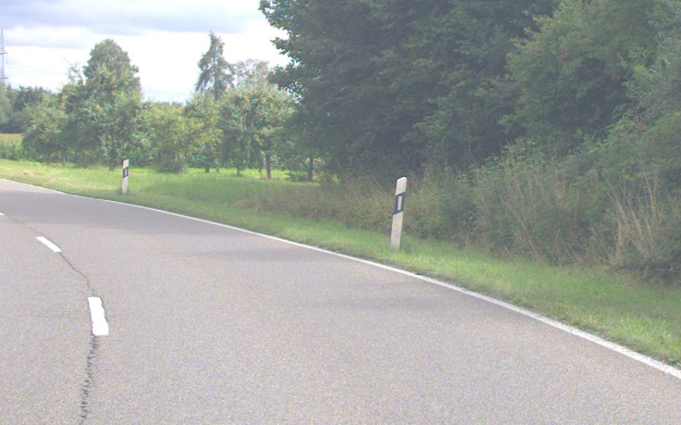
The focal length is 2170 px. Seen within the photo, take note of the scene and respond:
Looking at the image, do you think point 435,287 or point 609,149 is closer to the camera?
point 435,287

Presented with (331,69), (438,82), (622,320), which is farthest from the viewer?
(331,69)

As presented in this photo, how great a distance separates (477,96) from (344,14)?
9.32 metres

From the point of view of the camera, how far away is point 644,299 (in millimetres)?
20306

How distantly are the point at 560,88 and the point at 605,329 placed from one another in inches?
626

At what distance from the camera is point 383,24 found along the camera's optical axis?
4254cm

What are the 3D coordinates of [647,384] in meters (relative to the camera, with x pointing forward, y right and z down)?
(13.76, 1.95, 1.09)

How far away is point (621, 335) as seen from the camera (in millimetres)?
16834

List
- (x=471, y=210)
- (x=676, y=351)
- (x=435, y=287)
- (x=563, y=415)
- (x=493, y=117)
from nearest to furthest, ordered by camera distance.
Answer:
1. (x=563, y=415)
2. (x=676, y=351)
3. (x=435, y=287)
4. (x=471, y=210)
5. (x=493, y=117)

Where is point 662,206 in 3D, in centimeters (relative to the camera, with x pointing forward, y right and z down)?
(2449, 366, -7)

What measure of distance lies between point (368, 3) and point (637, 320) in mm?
25573

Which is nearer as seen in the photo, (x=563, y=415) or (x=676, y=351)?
(x=563, y=415)

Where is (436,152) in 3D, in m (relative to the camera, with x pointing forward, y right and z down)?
(40.02, 1.78, -1.10)

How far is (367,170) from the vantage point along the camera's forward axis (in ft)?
154

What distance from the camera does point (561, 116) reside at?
33193 mm

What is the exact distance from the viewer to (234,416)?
481 inches

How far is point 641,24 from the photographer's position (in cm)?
2921

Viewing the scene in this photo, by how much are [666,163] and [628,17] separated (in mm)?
4094

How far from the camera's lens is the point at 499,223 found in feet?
101

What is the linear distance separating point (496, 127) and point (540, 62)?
12.6 feet

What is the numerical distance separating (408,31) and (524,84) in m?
10.9

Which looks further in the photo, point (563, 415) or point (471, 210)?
point (471, 210)

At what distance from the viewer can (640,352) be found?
51.3ft
